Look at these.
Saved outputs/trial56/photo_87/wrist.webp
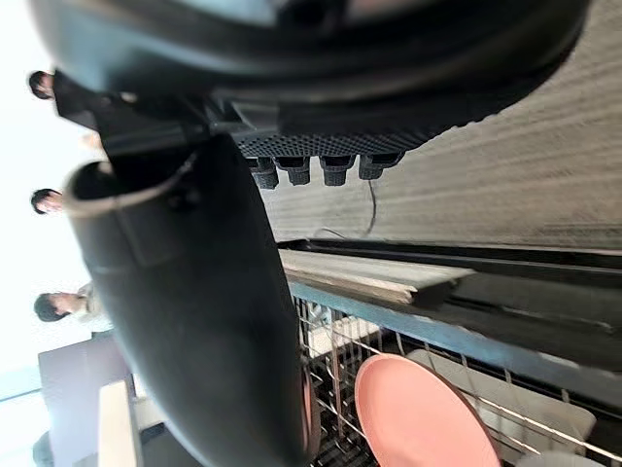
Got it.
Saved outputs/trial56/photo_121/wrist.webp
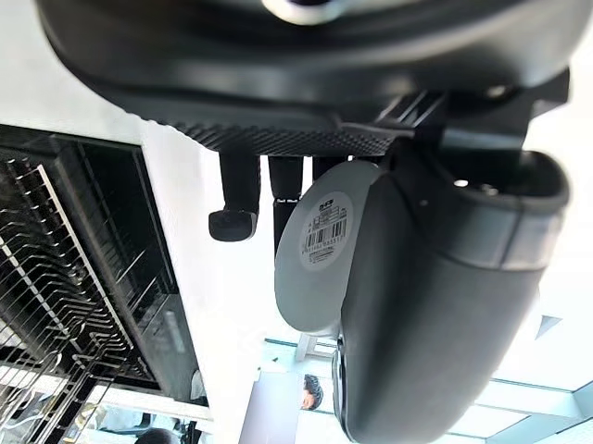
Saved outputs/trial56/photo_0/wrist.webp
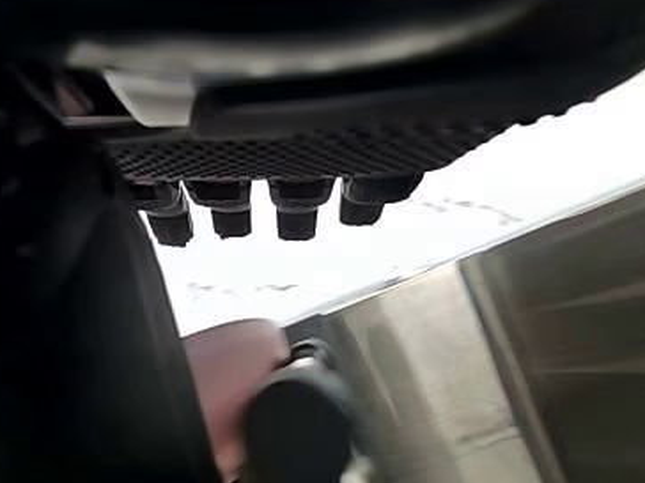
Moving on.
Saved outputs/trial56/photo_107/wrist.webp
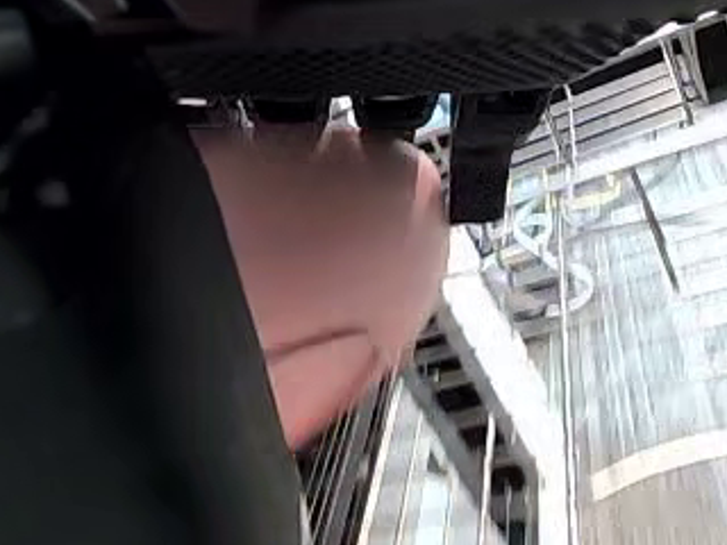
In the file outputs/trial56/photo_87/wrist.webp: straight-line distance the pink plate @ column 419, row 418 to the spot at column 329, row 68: 42 cm
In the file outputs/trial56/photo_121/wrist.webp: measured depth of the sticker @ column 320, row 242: 10 cm
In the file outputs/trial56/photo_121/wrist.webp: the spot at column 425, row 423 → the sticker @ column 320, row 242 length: 6 cm
